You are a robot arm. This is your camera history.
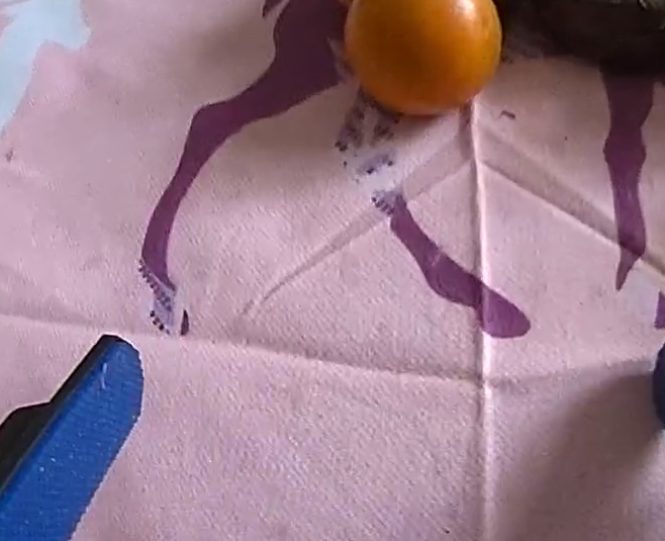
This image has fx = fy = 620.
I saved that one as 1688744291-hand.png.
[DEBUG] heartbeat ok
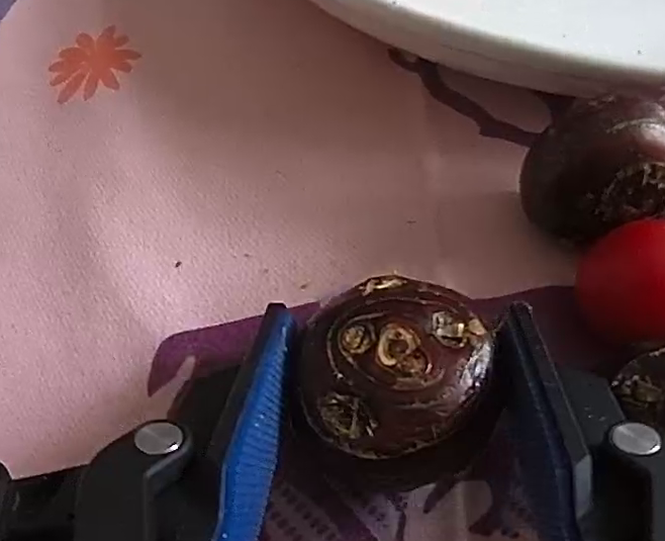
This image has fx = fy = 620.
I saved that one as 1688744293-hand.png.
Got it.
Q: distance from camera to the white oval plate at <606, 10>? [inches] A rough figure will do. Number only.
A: 7
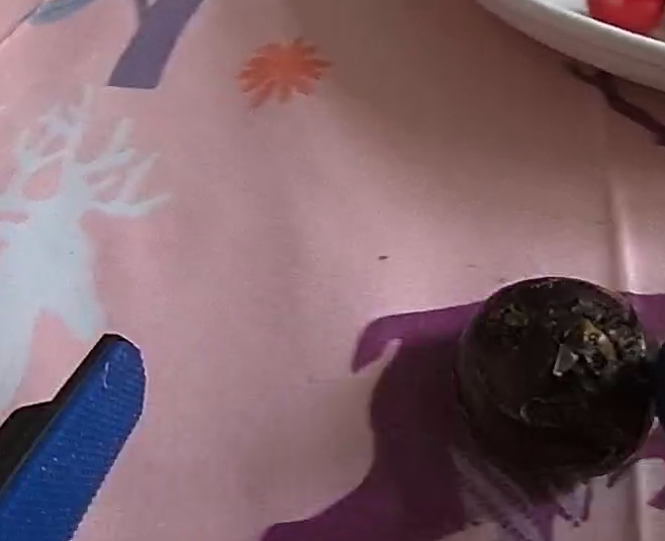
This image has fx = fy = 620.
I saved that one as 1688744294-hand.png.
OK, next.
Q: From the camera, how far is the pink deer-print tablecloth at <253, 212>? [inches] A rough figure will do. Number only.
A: 7
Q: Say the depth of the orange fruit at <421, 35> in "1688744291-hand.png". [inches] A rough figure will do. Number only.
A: 5
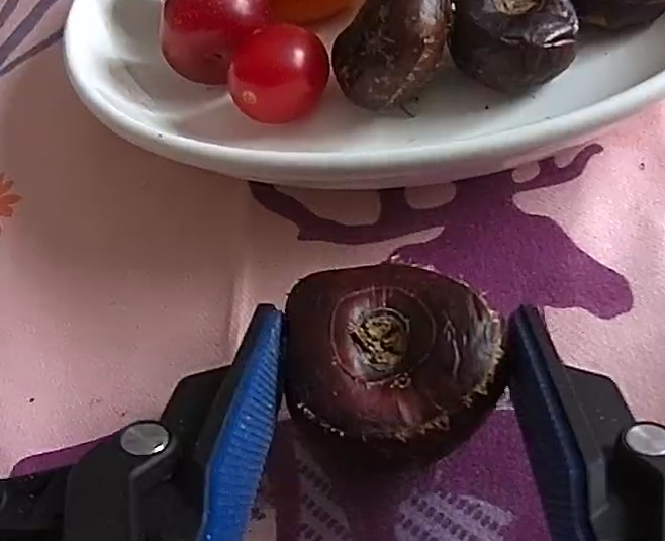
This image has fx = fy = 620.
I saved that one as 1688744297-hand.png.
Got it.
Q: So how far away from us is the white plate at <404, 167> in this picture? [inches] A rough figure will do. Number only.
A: 5
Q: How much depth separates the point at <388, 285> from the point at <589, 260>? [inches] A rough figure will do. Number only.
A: 1
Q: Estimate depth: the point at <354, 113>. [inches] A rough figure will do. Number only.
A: 7
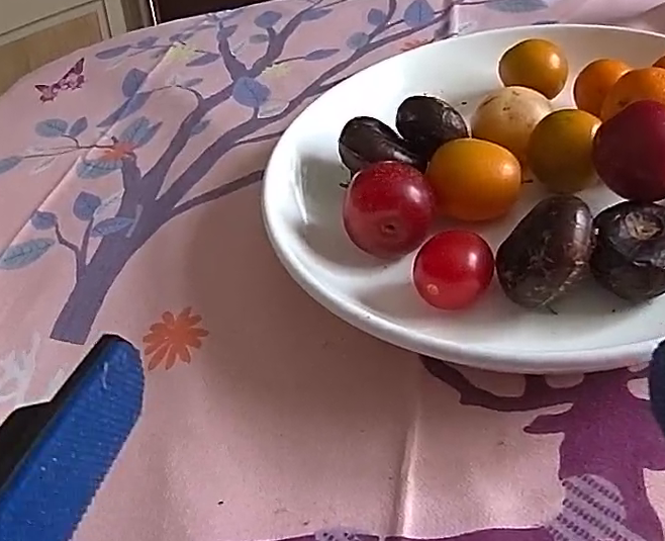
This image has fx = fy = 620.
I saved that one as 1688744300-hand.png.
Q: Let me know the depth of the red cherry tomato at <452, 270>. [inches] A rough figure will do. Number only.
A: 8
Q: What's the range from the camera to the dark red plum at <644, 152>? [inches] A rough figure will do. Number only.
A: 8
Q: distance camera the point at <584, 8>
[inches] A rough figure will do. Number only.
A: 17
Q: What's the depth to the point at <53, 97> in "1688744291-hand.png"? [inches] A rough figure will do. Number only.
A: 8
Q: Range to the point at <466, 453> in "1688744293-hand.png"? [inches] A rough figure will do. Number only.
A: 4
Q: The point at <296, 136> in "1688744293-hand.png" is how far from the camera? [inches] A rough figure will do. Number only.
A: 7
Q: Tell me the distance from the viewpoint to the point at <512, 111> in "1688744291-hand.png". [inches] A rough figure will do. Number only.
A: 6
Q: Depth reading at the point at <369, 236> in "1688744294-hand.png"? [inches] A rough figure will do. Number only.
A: 6
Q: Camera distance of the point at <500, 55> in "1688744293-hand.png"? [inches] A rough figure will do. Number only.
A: 5
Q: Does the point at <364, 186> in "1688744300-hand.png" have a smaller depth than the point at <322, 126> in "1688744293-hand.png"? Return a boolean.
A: false
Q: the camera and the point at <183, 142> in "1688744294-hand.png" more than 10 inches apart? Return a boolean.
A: false
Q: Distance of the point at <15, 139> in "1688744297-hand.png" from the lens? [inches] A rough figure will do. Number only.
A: 9
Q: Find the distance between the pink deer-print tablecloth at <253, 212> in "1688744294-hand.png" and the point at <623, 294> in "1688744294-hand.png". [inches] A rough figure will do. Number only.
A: 4
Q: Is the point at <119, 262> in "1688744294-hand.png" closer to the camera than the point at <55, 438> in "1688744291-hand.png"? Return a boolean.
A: false
